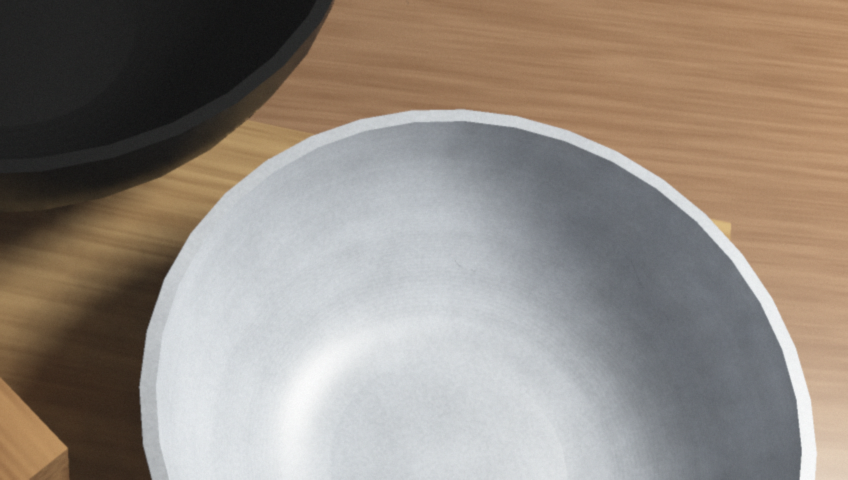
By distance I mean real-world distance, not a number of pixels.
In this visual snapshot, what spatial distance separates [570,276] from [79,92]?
4.90 inches

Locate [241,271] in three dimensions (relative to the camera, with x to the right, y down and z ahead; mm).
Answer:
(-39, 7, 325)

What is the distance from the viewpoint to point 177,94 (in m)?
0.364

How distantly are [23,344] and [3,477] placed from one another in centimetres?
7.9

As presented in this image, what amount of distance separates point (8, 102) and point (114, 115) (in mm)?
25

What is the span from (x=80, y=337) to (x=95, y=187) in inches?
1.89

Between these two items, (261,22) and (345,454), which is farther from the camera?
(261,22)

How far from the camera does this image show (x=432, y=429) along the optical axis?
1.110ft

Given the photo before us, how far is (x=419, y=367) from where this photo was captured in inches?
13.59

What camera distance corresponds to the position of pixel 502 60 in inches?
15.70

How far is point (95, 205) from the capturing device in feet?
1.166

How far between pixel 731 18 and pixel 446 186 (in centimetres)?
12.0

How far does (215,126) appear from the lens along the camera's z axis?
1.012 feet

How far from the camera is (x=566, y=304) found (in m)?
0.352

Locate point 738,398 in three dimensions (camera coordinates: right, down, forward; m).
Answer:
(0.068, 0.034, 0.329)

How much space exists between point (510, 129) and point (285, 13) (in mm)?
62

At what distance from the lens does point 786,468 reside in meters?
0.311

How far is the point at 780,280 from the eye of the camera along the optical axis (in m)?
0.380

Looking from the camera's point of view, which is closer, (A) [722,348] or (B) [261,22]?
(A) [722,348]

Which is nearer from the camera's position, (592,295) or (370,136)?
(370,136)

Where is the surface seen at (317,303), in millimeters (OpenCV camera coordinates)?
(-24, 14, 341)
